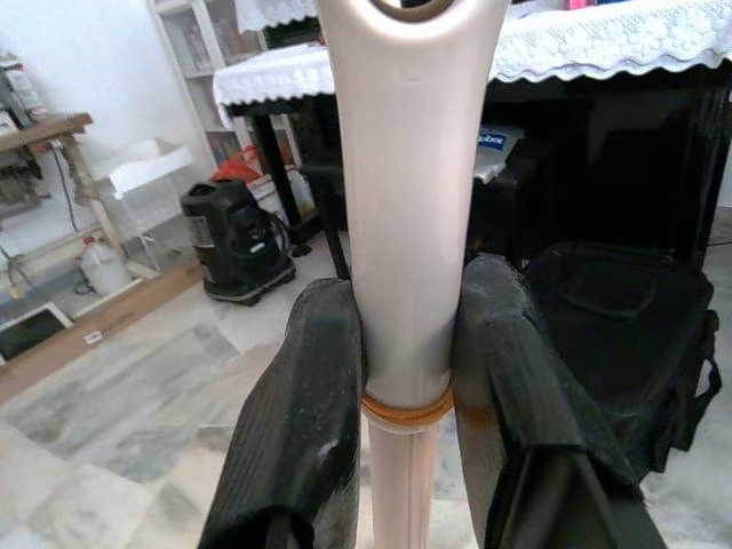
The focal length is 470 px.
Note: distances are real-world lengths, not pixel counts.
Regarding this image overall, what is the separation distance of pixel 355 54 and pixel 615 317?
0.925m

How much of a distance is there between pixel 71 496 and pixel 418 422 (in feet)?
4.043

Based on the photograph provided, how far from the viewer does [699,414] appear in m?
0.879

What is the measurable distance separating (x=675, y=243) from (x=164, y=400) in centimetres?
129.3

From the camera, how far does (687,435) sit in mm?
842

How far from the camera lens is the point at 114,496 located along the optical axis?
1002 mm

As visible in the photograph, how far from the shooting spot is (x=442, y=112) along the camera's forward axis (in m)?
0.066

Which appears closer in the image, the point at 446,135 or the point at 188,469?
the point at 446,135

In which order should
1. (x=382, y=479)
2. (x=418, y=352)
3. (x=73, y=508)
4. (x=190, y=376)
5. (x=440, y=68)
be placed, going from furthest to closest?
1. (x=190, y=376)
2. (x=73, y=508)
3. (x=382, y=479)
4. (x=418, y=352)
5. (x=440, y=68)

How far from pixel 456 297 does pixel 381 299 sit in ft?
0.050

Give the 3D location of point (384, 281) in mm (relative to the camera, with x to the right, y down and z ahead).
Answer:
(3, 2, 79)

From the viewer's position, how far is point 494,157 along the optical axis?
1005mm

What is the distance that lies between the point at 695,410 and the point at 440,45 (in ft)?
3.454

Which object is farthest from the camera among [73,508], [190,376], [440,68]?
[190,376]

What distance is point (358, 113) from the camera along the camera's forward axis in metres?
0.068

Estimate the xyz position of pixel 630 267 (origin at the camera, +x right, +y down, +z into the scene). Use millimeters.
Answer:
(547, -12, 972)

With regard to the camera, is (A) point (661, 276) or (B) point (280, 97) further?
(B) point (280, 97)

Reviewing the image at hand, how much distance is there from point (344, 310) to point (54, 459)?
136.5 centimetres

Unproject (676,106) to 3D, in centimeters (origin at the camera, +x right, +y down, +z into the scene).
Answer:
(62.4, -33.6, 94.3)

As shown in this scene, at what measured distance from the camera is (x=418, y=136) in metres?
0.066

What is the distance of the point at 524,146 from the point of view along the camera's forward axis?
1.040m

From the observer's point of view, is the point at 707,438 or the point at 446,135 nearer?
the point at 446,135

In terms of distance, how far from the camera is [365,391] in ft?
0.317
